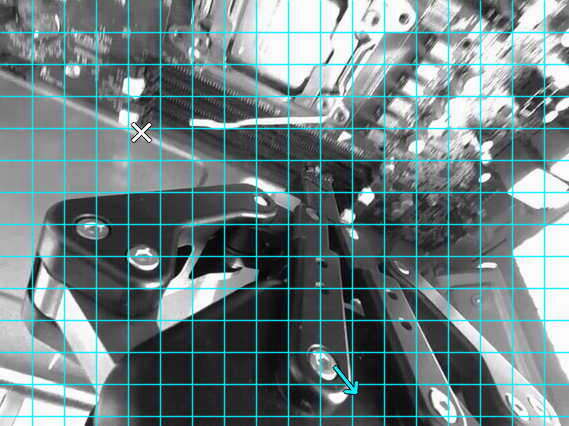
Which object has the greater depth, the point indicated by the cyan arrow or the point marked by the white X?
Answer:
point marked by the white X
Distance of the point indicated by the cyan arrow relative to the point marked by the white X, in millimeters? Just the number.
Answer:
197
